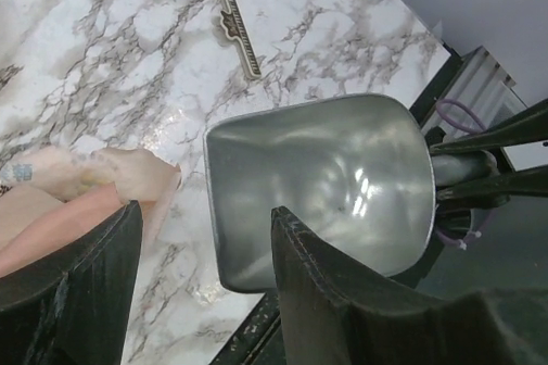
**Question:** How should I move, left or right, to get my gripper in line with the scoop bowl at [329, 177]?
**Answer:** Right.

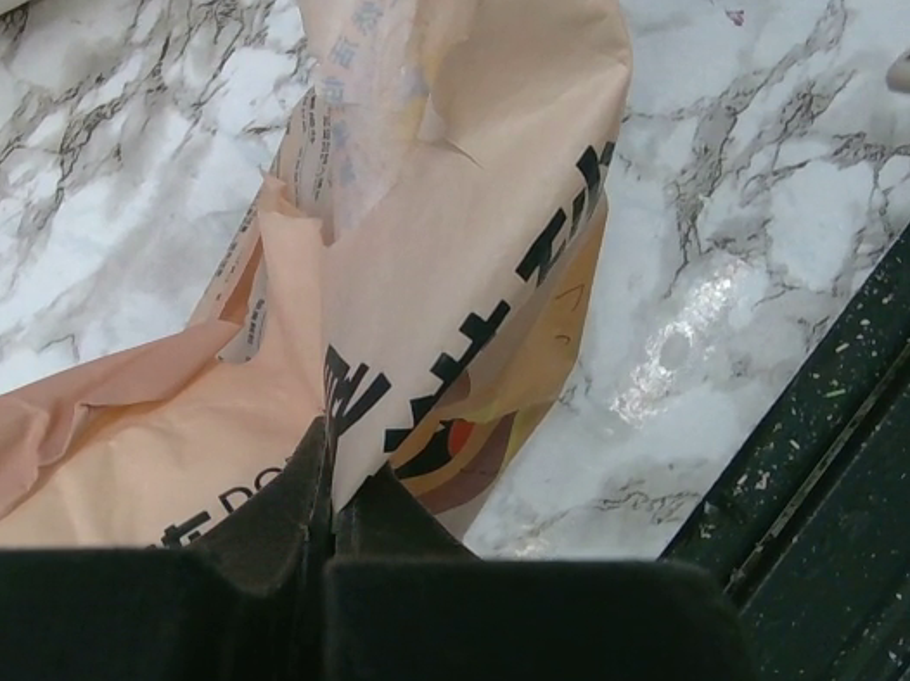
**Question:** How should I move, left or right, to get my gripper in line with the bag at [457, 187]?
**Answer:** Right.

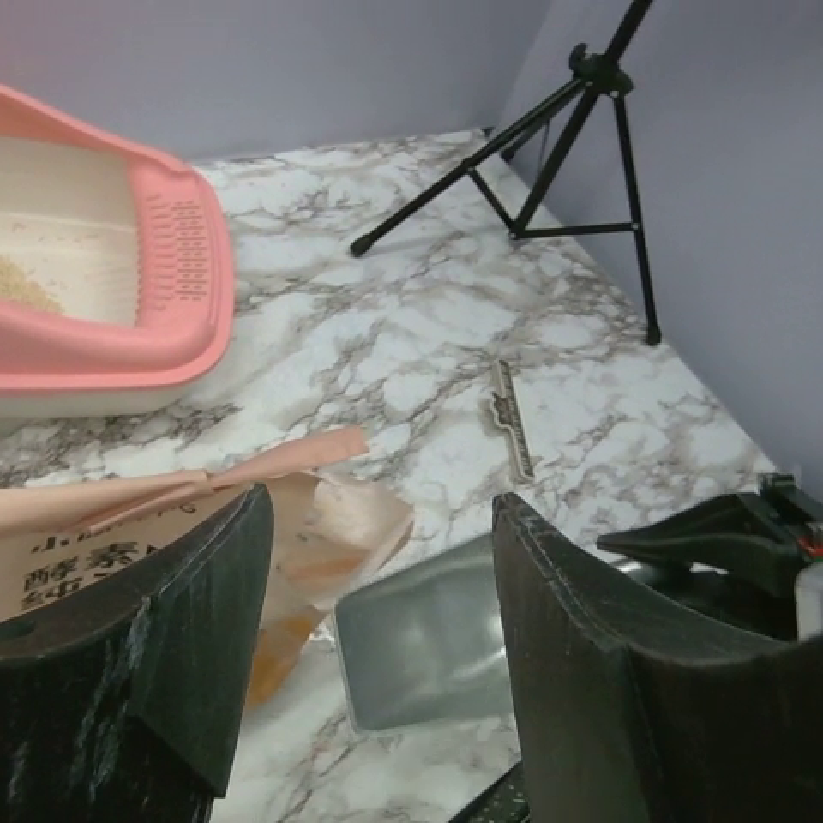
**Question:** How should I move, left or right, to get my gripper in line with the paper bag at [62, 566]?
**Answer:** Left.

